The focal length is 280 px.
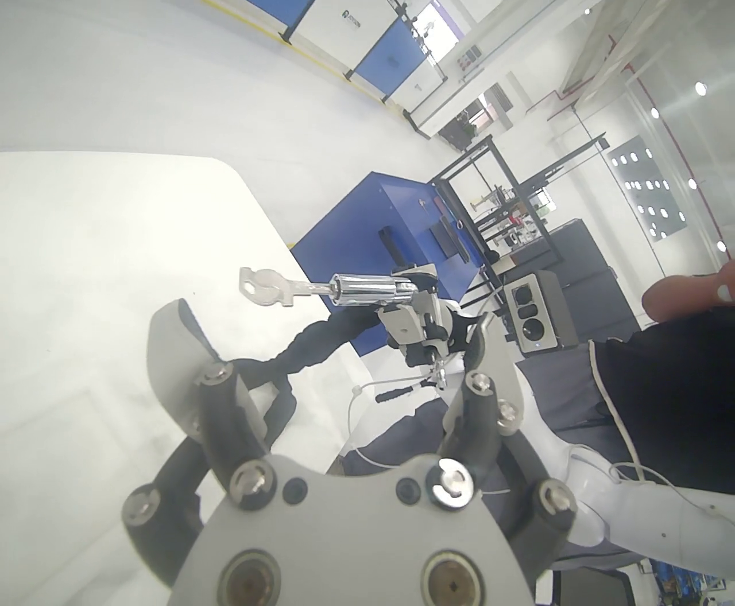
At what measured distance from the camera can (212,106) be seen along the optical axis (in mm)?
1643

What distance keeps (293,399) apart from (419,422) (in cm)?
52.1

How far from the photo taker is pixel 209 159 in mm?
542

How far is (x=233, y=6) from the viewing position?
2421 mm

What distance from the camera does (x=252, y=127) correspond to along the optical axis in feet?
6.046

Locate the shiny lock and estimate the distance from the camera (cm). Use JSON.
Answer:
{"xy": [367, 288], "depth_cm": 15.3}

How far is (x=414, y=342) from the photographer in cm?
22.2

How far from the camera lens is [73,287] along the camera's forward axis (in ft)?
0.973

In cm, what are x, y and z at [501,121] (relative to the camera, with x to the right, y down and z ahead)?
(313.5, -392.1, 574.8)

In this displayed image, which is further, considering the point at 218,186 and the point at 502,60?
the point at 502,60

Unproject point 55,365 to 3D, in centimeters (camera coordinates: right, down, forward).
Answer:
(-30.7, 6.4, 25.8)

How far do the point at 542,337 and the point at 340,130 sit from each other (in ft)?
11.169

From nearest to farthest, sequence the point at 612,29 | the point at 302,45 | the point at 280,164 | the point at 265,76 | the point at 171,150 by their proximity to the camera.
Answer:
the point at 171,150 < the point at 280,164 < the point at 265,76 < the point at 302,45 < the point at 612,29

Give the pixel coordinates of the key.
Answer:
[264,286]

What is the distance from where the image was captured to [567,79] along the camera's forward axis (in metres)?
5.080

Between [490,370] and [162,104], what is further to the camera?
[162,104]

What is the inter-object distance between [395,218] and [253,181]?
1278 millimetres

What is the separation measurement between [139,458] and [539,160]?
7.327 meters

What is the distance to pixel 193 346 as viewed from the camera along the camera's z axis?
3.30 inches
